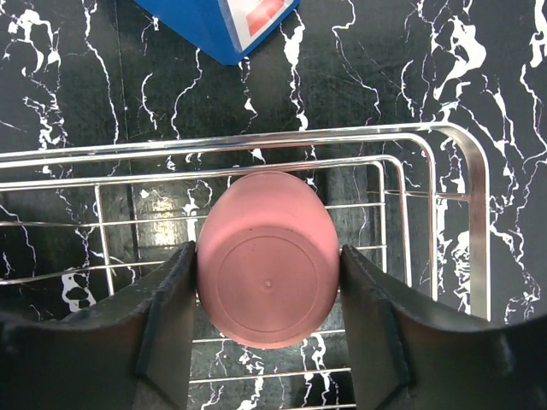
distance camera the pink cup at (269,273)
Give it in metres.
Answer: About 0.120 metres.
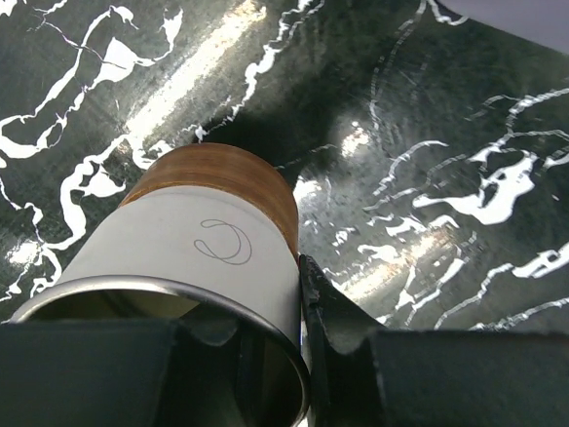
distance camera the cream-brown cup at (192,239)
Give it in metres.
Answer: About 0.094 metres.
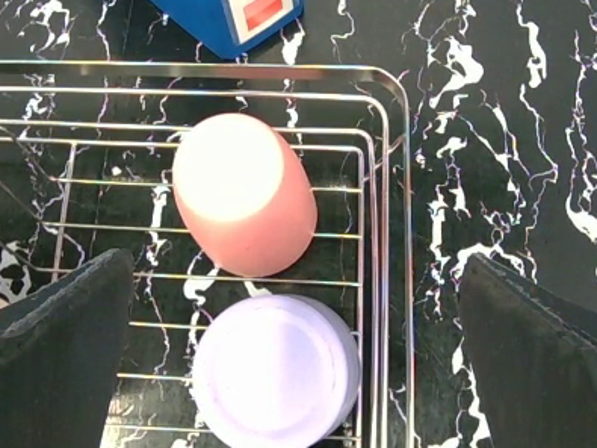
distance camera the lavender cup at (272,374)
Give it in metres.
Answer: About 0.230 metres.
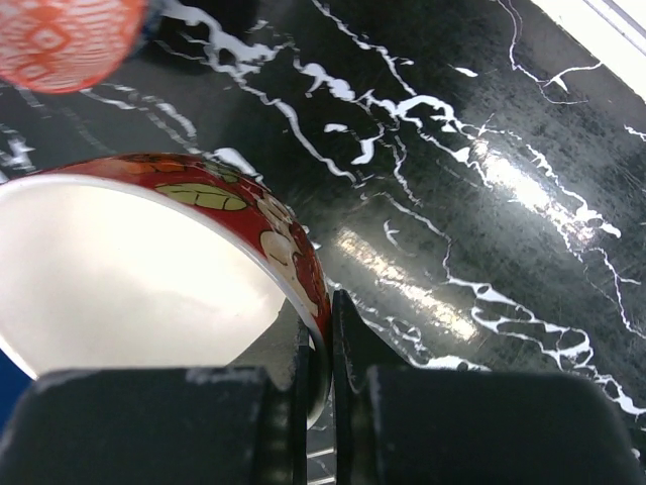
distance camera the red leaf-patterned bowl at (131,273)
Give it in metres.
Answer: About 0.153 metres.
